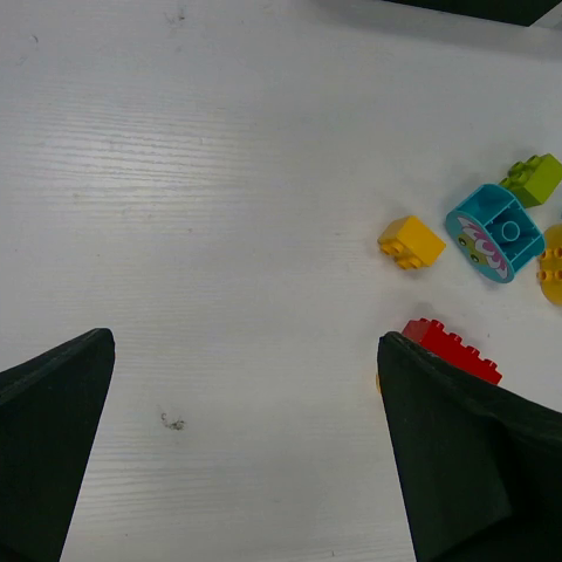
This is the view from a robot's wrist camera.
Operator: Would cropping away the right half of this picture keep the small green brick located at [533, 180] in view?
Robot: no
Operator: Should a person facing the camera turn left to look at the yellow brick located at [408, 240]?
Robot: yes
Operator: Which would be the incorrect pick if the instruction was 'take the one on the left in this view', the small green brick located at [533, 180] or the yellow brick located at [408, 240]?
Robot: the small green brick
